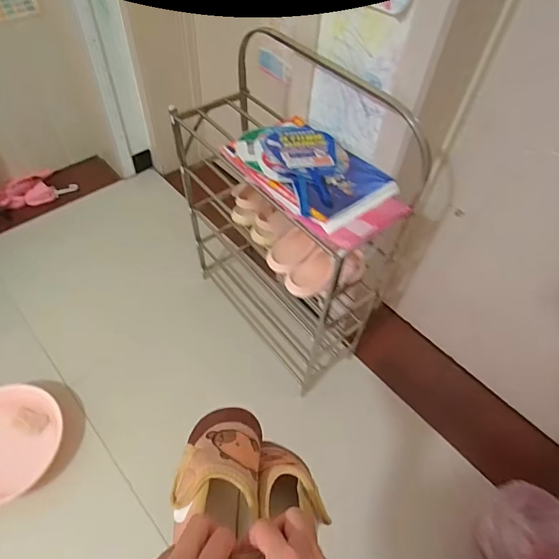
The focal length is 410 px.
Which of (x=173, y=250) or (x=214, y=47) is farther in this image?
(x=173, y=250)

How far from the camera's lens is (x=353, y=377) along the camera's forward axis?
1.454m

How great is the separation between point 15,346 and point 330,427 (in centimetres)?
113.1

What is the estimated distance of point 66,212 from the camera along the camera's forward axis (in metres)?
1.986

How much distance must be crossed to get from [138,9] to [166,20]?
124mm

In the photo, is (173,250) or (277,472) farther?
(173,250)

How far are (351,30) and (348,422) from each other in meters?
1.139

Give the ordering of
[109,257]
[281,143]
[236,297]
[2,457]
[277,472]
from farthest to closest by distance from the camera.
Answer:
[109,257], [236,297], [2,457], [281,143], [277,472]

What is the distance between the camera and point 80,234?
205.0cm

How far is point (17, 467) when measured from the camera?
3.953 feet

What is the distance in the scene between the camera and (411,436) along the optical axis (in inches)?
51.73

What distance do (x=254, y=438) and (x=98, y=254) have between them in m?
1.896

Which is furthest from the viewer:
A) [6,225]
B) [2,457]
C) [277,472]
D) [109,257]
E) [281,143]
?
[109,257]

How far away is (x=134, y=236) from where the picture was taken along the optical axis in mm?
2215

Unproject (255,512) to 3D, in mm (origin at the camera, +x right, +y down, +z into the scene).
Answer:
(-22, 220, 390)

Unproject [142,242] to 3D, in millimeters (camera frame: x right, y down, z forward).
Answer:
(-745, -201, 2240)

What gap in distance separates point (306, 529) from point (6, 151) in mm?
2109

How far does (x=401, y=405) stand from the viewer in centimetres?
136.3

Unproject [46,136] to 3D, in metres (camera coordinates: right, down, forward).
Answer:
(-1.096, -0.673, 1.942)

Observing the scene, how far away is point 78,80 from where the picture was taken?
6.164 ft

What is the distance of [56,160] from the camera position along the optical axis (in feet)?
6.687

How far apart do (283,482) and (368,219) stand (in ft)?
1.834
